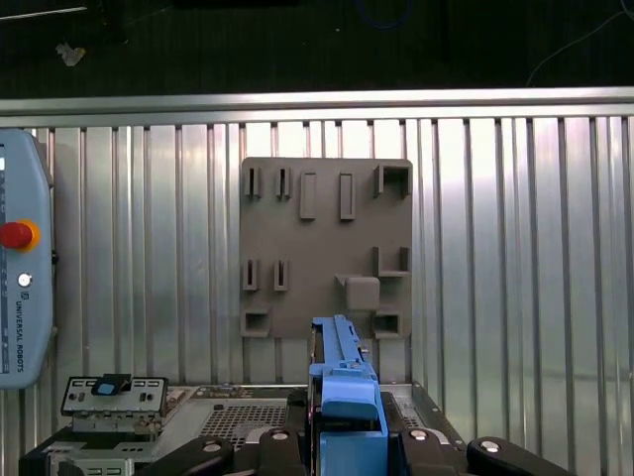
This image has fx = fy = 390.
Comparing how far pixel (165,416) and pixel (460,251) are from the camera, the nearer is pixel (165,416).
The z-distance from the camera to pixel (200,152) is 48.1 centimetres.
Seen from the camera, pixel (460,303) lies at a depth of 48.2 centimetres.
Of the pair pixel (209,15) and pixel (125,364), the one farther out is pixel (209,15).
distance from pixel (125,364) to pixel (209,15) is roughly 124.0 centimetres
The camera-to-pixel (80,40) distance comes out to 129.9 centimetres.
